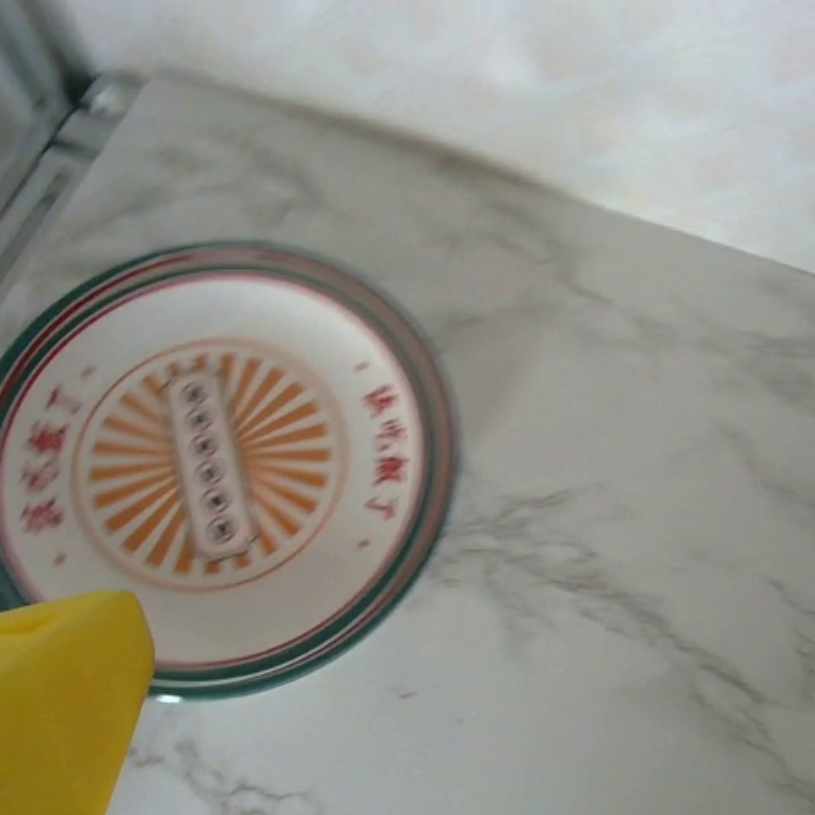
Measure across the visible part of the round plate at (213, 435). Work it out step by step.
True span ≈ 19.7 cm
Opposite edges: (9, 349), (416, 573)
Apparent span = √((416 − 9)² + (573 − 349)²) = 465 px
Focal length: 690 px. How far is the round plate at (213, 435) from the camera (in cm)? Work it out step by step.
Distance = focal length × true span / apparent span = 690 × 19.7 / 465 = 29.2 cm
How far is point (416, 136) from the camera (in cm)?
38.5
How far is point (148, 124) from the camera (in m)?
0.377
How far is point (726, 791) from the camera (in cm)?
29.3
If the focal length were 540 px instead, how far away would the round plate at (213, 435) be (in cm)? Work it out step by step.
Distance = focal length × true span / apparent span = 540 × 19.7 / 465 = 22.9 cm
